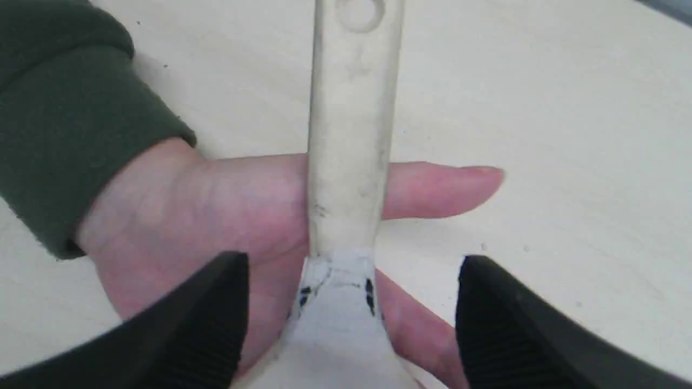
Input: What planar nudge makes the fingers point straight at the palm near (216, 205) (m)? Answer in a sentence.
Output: Move the gripper 0.040 m to the left and 0.011 m up.
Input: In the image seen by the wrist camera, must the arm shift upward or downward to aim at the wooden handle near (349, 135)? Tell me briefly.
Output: Up, toward the wooden handle near (349, 135).
